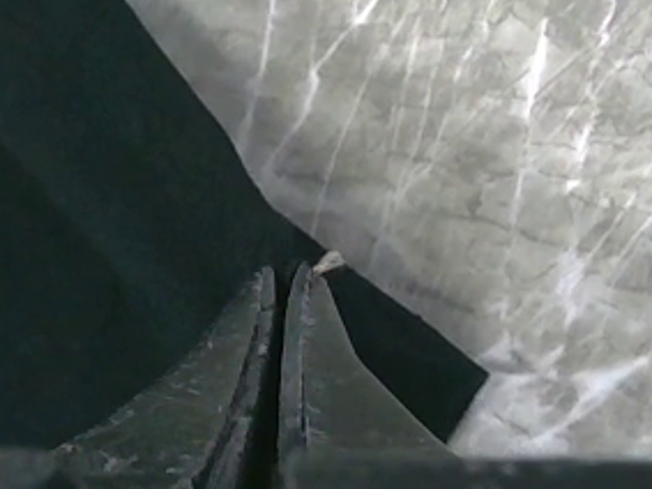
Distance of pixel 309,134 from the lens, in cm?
roughly 24.1 centimeters

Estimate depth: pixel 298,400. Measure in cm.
roughly 9.4 centimeters

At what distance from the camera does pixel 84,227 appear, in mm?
roughly 249 millimeters

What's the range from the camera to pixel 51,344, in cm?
roughly 24.8 centimeters

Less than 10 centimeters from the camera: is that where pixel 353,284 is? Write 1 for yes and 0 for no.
0

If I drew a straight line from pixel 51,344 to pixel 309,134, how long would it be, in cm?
roughly 9.0 centimeters

